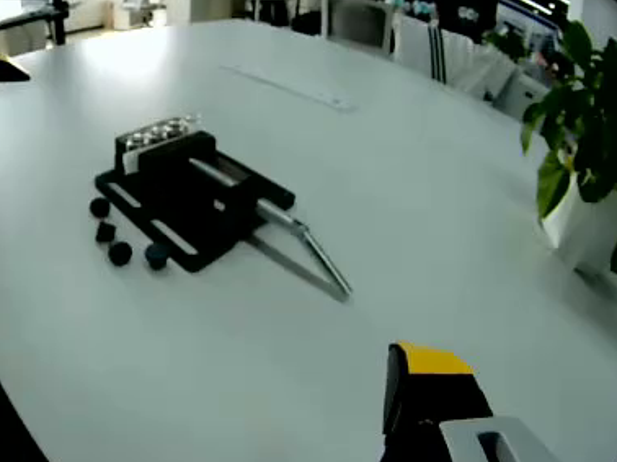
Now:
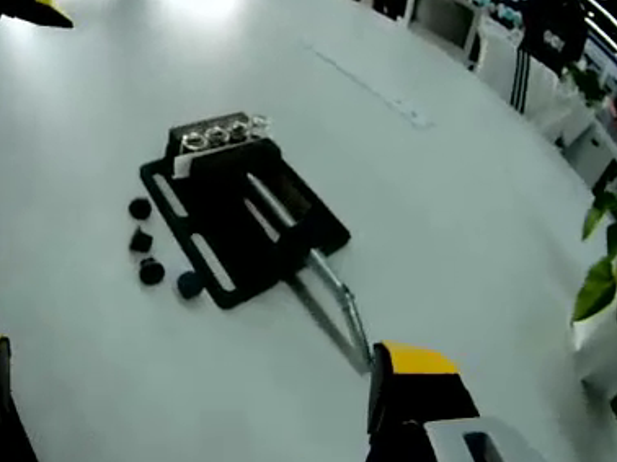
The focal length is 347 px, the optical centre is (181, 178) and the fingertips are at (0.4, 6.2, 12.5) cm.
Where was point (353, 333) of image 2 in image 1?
[318, 262]
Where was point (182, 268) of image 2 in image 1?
[146, 243]
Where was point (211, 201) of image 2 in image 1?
[162, 190]
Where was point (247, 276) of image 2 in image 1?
[207, 244]
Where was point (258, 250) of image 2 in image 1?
[213, 221]
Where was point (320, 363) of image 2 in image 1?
[292, 297]
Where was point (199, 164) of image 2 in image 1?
[145, 157]
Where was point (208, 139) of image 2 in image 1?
[149, 137]
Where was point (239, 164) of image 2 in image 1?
[180, 152]
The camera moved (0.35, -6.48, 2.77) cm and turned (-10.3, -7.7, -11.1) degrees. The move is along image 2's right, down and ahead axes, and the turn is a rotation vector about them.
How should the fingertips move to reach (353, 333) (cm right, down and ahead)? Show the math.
Same point in image 1: (318, 262)
Lens distortion: too large to triangulate
Depth by eye: about 20.4 cm
Right of the camera: about 12.0 cm
Down from the camera: about 10.9 cm
Offset = (right, down, depth) - fingertips = (12.0, 10.9, 20.4) - (0.4, 6.2, 12.5) = (11.6, 4.7, 7.9) cm
Between the fingers? no
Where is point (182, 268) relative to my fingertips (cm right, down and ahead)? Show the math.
Same point in image 1: (146, 243)
Lens distortion: small
Without the rotation = (146, 243) rotated by (10.3, 7.7, 11.1) degrees = (187, 177)
Shift in y = 177 - 268 = -91 px
Pixels from centre = 177 - 178 = -1 px
Depth = (focal length * move down - pixels from centre * move ahead) / shift = (347 * (-6.48) - (-1) * 2.77) / (-91) = (-2248.56 - (-2.77)) / (-91) = -2245.79 / (-91) = 24.7 cm
Right of the camera: about 0.0 cm
Down from the camera: about 6.6 cm
Offset = (right, down, depth) - fingertips = (0.0, 6.6, 24.7) - (0.4, 6.2, 12.5) = (-0.4, 0.4, 12.2) cm
Between the fingers? no
